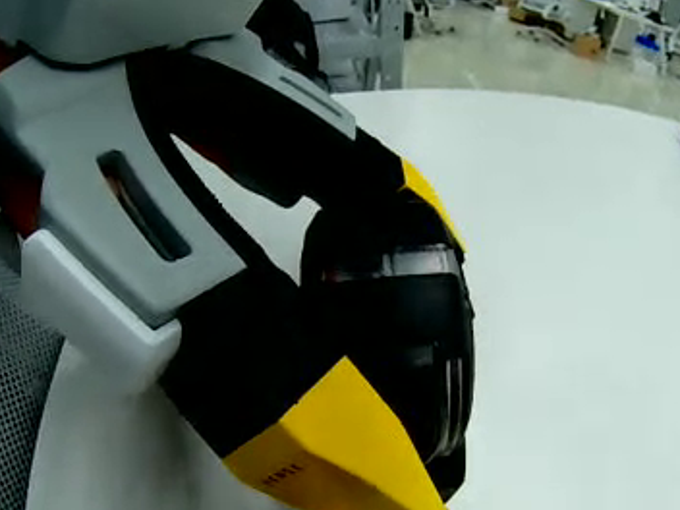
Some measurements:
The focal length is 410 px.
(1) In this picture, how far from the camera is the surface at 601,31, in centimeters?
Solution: 283.0 cm
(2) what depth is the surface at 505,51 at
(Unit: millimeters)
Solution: 2789 mm
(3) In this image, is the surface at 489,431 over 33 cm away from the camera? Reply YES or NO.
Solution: NO
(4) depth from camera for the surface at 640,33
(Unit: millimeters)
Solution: 2712 mm
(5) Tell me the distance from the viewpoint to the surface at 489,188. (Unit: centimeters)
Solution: 27.8 cm
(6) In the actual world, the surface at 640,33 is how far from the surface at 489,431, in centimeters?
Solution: 436.4 cm
